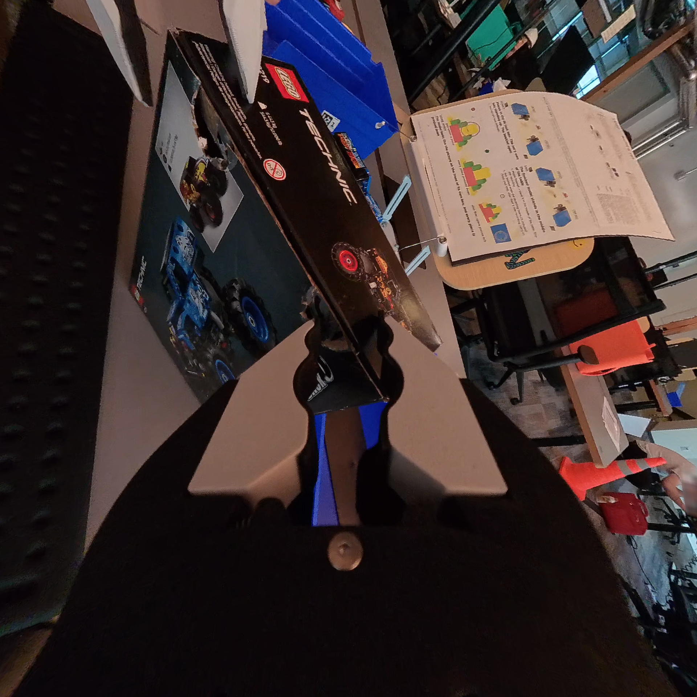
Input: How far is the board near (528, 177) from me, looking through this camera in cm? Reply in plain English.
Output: The depth is 46.2 cm.
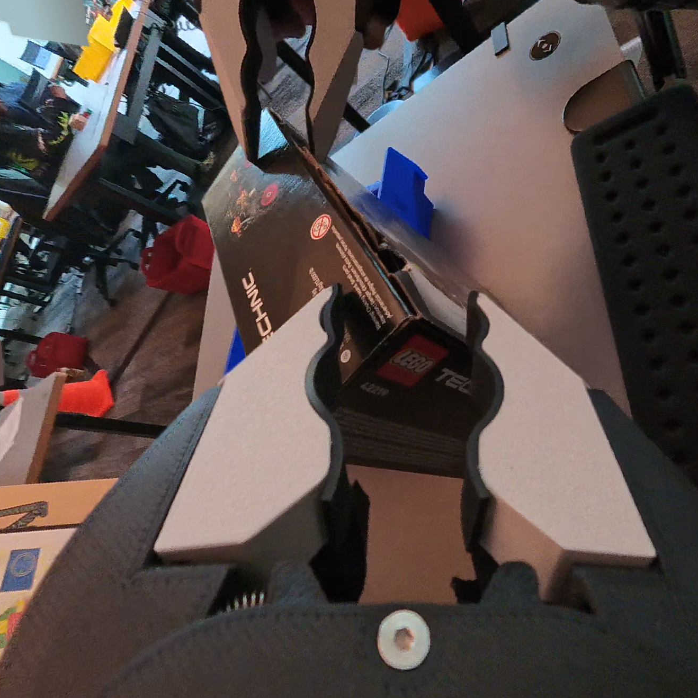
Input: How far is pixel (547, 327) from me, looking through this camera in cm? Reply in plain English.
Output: The depth is 35.8 cm.
